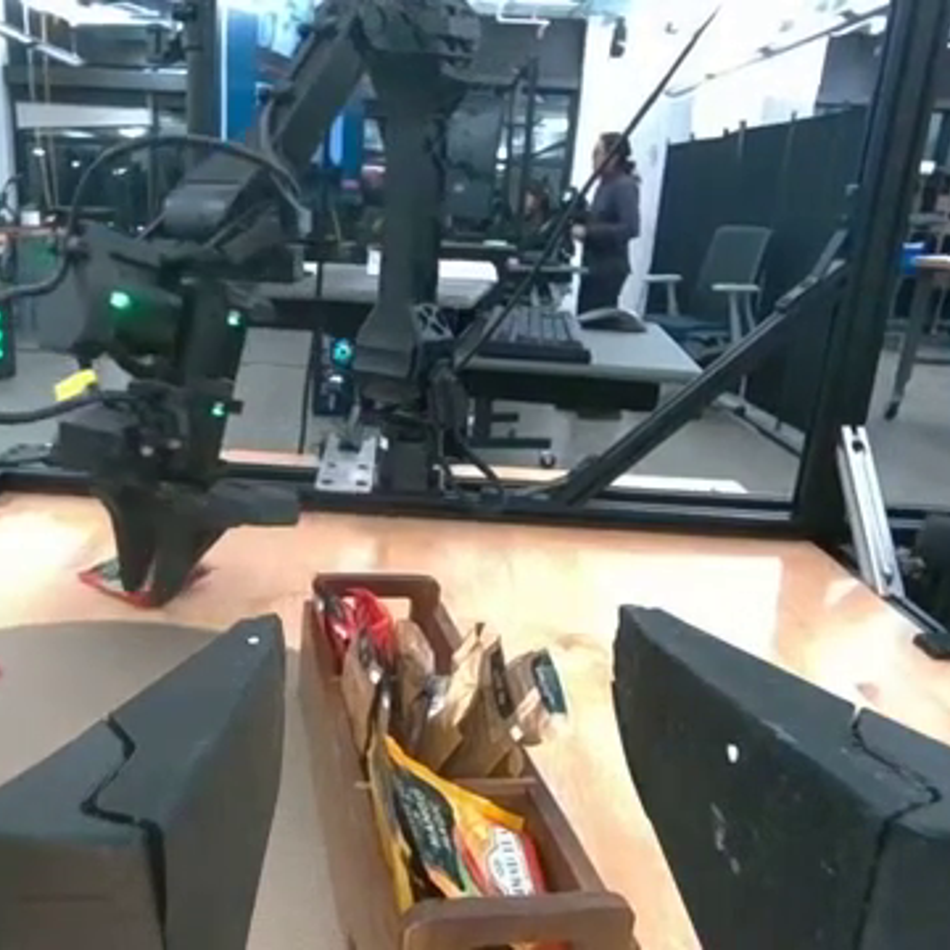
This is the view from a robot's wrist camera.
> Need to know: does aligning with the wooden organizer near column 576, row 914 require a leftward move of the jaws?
No
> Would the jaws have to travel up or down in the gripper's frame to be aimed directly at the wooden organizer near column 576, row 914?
Down
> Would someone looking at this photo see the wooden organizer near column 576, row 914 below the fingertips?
Yes
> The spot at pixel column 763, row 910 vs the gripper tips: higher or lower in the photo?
Lower
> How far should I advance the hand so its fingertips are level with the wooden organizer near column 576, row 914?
9.2 cm
